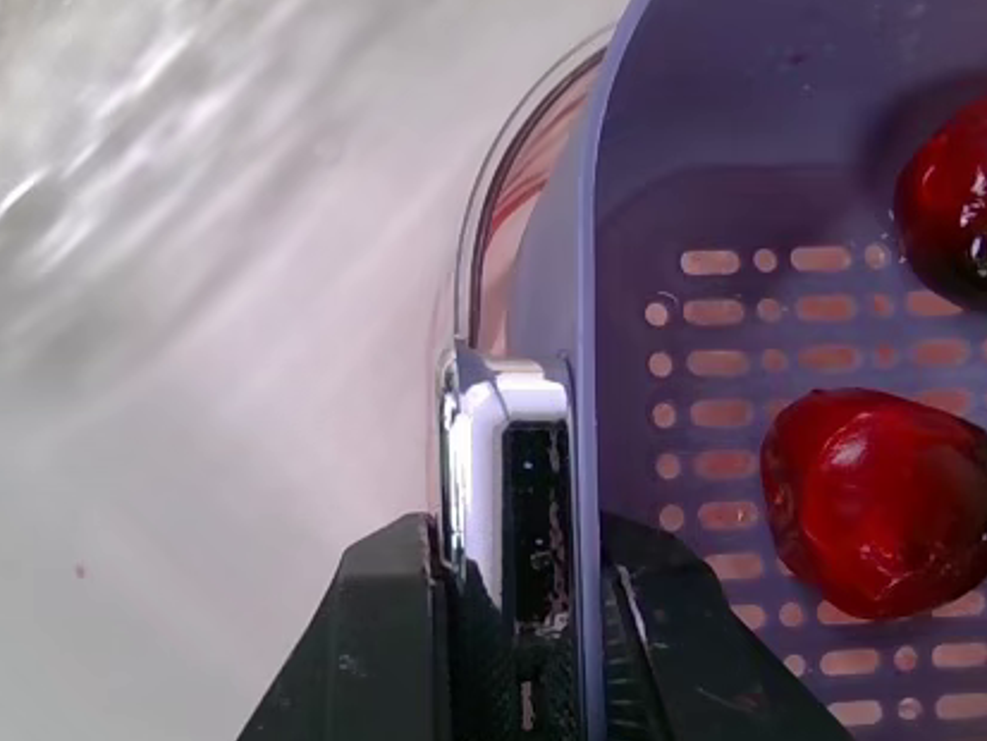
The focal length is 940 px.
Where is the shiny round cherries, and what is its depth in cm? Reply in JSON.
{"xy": [883, 500], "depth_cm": 12.7}
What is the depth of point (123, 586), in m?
0.189
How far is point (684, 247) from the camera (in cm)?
14.0
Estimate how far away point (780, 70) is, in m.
0.120
